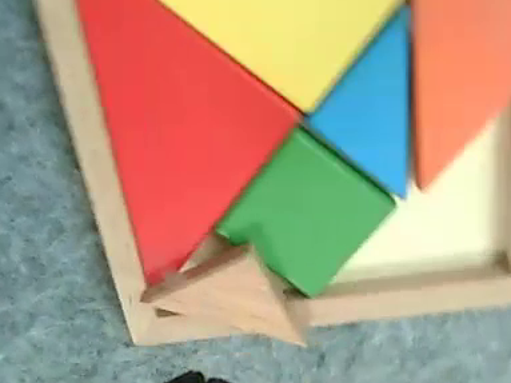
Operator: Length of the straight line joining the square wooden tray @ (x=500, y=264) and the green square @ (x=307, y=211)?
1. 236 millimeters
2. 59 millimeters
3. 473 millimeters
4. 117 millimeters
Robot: 2
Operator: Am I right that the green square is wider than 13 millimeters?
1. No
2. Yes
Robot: 2
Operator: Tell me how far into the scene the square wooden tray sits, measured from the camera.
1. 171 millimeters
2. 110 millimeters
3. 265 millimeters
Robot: 1
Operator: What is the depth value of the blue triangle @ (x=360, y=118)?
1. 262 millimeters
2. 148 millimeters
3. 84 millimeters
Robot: 2
